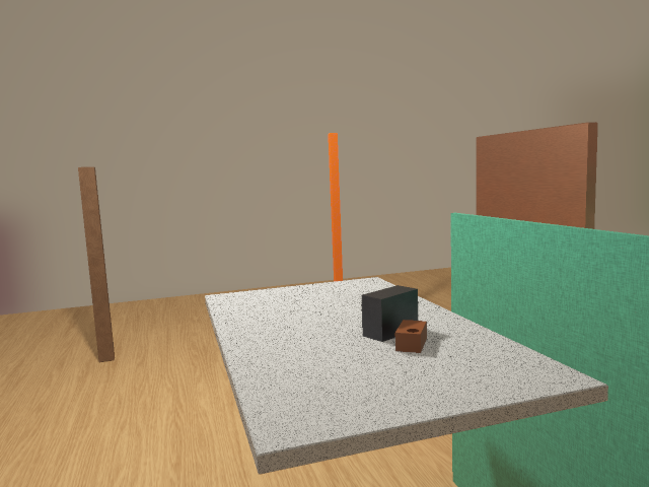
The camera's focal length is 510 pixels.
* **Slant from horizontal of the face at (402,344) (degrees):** 90 deg
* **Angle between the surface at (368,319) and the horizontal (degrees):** 90 deg
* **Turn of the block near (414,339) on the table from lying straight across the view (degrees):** 71 deg
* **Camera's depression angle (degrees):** 8 deg
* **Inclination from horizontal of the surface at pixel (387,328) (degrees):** 90 deg
